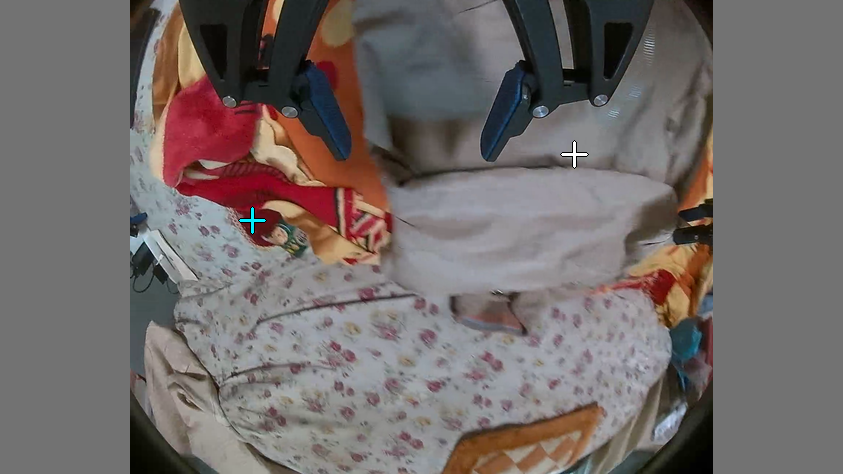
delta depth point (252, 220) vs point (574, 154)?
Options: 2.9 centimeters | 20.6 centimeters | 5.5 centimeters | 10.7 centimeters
10.7 centimeters
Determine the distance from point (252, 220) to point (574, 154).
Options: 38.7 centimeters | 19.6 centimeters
38.7 centimeters
